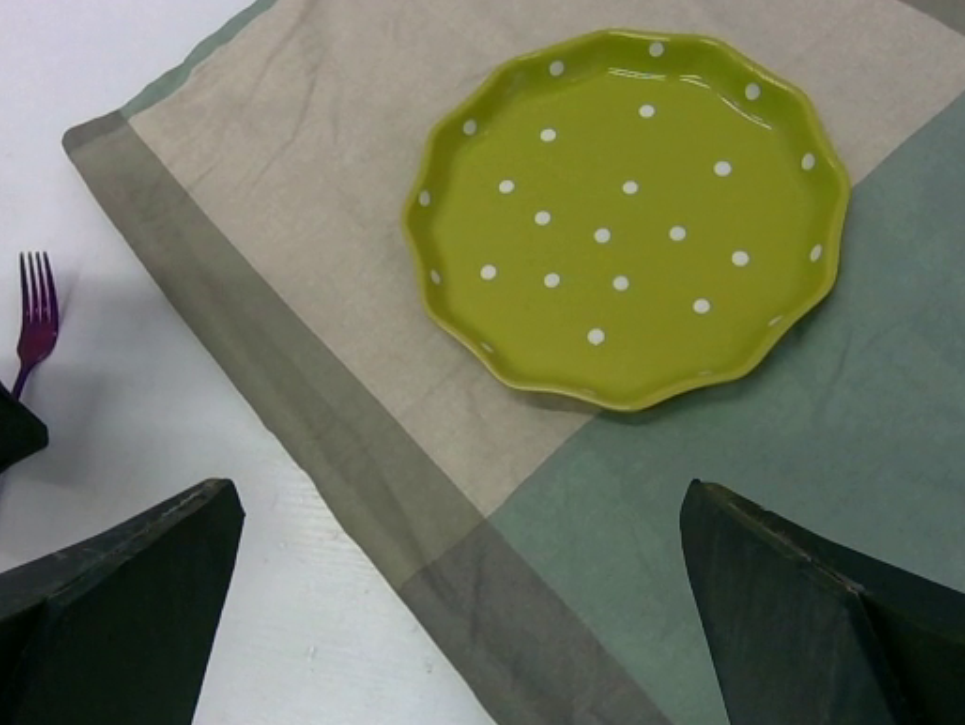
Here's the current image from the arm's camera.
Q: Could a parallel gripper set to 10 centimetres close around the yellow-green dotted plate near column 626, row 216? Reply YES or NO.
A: NO.
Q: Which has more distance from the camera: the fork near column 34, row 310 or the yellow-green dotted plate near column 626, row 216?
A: The fork is the more distant one.
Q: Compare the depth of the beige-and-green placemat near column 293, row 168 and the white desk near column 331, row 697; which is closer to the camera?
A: The white desk is closer.
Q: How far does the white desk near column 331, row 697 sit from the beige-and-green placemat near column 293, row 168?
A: They're about 26.4 centimetres apart.
